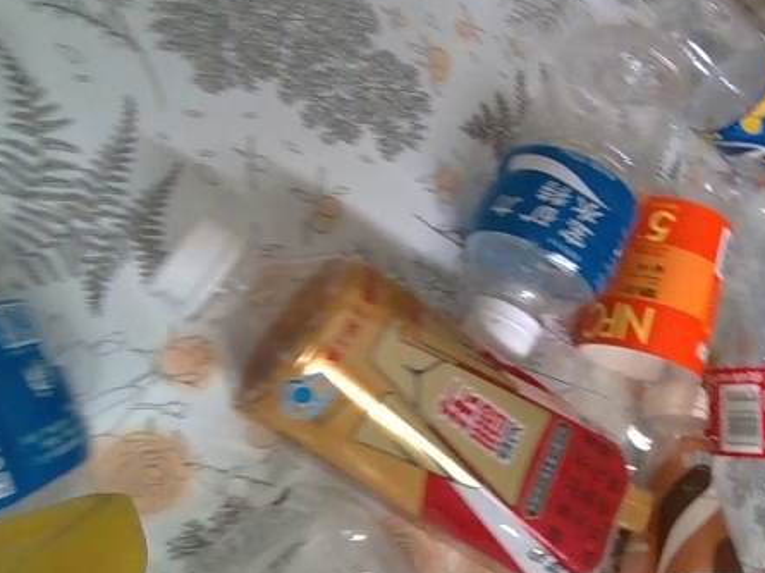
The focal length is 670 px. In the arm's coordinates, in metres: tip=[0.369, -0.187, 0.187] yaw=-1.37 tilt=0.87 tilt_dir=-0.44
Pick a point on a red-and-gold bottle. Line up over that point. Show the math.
Red-and-gold bottle: pixel (456, 432)
Where the gripper would land: (189, 465)
Gap right in the picture ≈ 0.067 m
Gap up in the picture ≈ 0.011 m
Picture right, in the arm's axes = (cos(yaw), sin(yaw)) = (cos(-1.37), sin(-1.37)) = (0.199, -0.980)
Picture up, in the arm's axes = (-sin(yaw), cos(yaw)) = (0.980, 0.199)
Move = gap right · picture right + gap up · picture up = 0.067 · (0.199, -0.980) + 0.011 · (0.980, 0.199) = (0.024, -0.063) m
Goal = tip + move = (0.369, -0.187) + (0.024, -0.063) = (0.393, -0.250) m
Distance to move = √(0.024² + (-0.063)²) = 0.067 m
Lined up before the move (within 0.02 m)? 0.067 ≥ 0.02, so no
